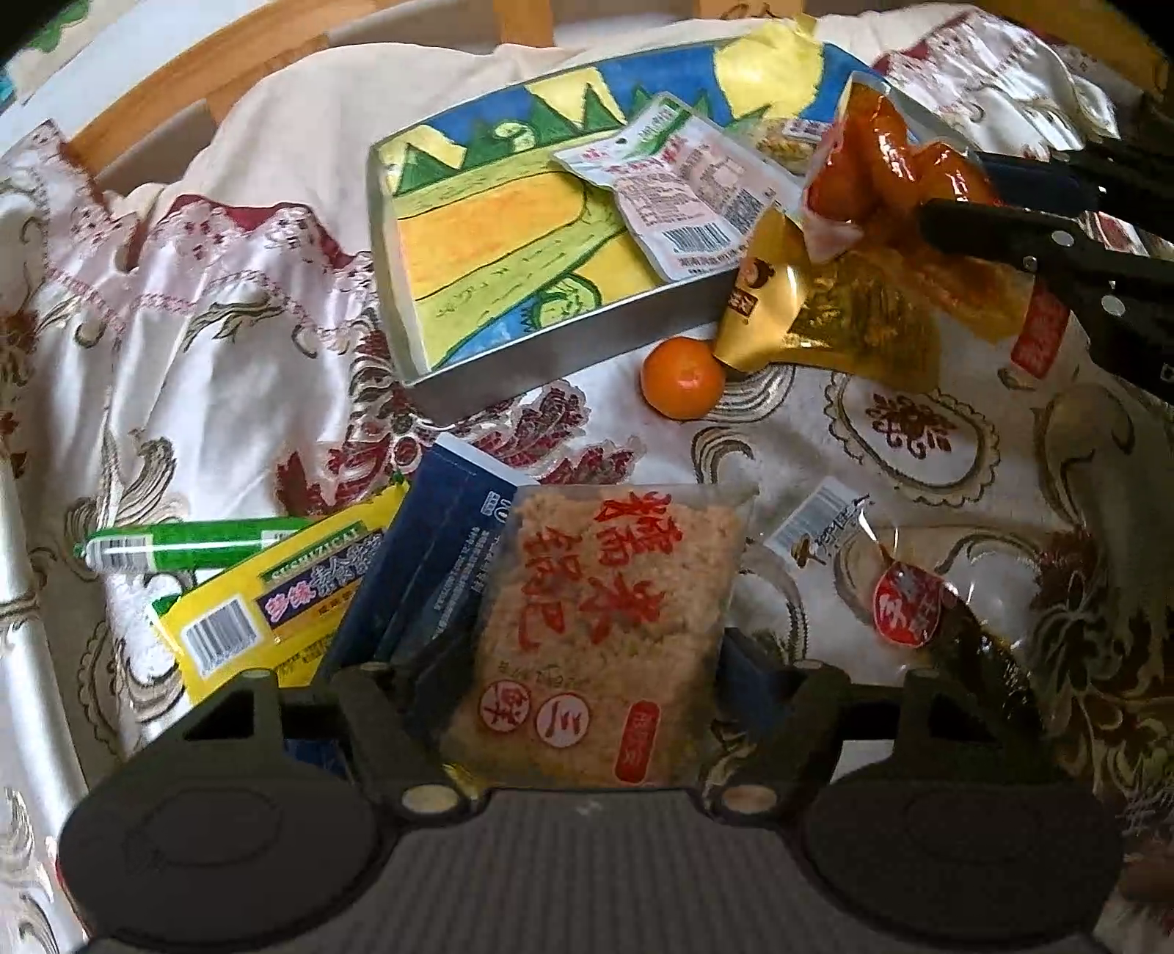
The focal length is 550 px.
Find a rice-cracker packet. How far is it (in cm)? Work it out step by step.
Position in the image: (610, 632)
Opposite edges: (482, 611), (716, 657)
Span in the image = sqrt((716 - 482)^2 + (657 - 611)^2) = 238 px
Physical span: about 6.5 cm
Distance = focal length * physical span / span in the image = 550 * 6.5 / 238 = 15.0 cm
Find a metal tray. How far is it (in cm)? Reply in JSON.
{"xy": [557, 347], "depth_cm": 21.6}
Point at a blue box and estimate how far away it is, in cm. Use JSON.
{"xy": [433, 559], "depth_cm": 17.8}
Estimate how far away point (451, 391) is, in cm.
21.5
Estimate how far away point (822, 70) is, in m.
0.287
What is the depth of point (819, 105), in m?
0.292
